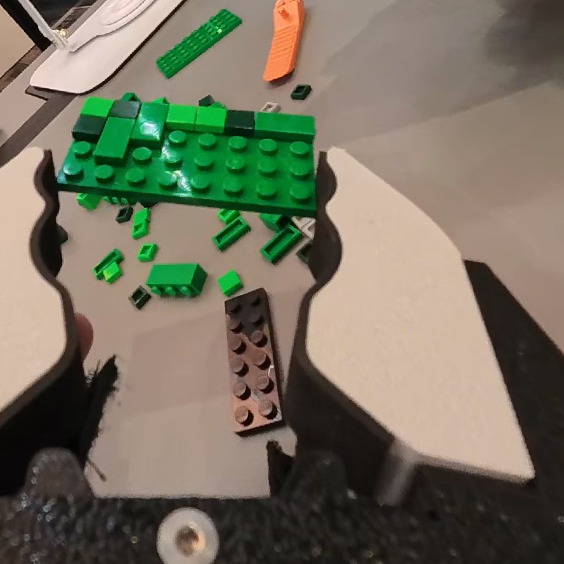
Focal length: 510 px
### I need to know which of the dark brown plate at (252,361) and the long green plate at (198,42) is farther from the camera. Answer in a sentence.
Between the dark brown plate at (252,361) and the long green plate at (198,42), the object deeper in the scene is the long green plate.

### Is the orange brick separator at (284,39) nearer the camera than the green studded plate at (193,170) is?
No

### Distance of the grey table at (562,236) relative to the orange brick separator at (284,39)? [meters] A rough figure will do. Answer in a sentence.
The distance from the orange brick separator at (284,39) to the grey table at (562,236) is 0.18 metres.

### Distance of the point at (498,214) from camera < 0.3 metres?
Yes

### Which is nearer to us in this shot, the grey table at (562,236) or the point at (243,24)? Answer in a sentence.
Out of the grey table at (562,236) and the point at (243,24), closest to the camera is the grey table at (562,236).

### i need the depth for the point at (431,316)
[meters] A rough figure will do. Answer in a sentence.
Relative to the camera, the point at (431,316) sits at a depth of 0.09 metres.

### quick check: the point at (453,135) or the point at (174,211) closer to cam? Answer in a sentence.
Depth-wise, of the point at (453,135) and the point at (174,211), the nearer is the point at (453,135).

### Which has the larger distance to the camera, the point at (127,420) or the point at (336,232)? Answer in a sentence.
As for the point at (127,420) and the point at (336,232), the farther away is the point at (127,420).

